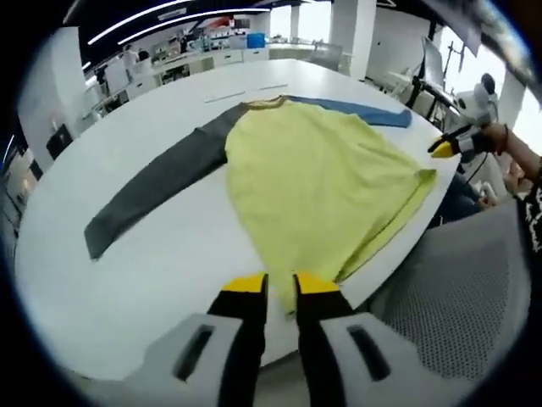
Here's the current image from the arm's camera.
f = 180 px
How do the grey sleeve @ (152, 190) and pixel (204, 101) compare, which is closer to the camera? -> The grey sleeve @ (152, 190)
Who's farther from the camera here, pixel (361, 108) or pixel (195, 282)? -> Pixel (361, 108)
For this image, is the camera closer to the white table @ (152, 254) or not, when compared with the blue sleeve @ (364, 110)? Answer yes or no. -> Yes
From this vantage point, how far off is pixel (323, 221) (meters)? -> 0.215 m
